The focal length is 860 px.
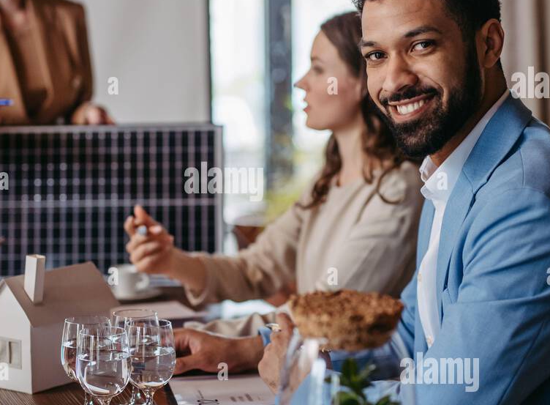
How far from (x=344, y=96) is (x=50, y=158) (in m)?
0.88

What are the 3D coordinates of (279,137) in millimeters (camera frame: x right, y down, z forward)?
(22, -323, 4292)

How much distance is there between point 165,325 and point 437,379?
1.33 feet

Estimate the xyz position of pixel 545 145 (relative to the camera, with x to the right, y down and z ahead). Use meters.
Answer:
(0.40, -0.08, 1.31)

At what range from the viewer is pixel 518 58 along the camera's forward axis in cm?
414

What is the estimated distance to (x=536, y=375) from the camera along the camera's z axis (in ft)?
3.96

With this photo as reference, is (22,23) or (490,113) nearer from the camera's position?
(490,113)

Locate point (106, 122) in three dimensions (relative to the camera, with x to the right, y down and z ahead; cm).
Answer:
(-61, -29, 311)

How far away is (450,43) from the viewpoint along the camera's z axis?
1.37 m

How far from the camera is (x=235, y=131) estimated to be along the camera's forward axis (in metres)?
4.30

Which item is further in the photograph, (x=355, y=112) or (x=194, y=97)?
(x=194, y=97)

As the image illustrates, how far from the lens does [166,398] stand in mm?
1409

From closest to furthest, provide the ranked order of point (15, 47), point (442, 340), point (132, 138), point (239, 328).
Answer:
1. point (442, 340)
2. point (239, 328)
3. point (132, 138)
4. point (15, 47)

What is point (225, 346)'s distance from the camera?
5.14ft

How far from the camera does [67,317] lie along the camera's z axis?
4.75ft

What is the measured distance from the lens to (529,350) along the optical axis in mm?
1180

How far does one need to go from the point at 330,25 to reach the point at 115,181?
795 mm

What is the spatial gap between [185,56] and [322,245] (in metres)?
1.89

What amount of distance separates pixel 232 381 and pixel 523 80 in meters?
3.18

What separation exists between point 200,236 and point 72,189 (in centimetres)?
41

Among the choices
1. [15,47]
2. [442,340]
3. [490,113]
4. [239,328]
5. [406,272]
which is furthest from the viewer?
[15,47]

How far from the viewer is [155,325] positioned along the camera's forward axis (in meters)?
1.27

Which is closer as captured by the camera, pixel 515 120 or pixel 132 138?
pixel 515 120
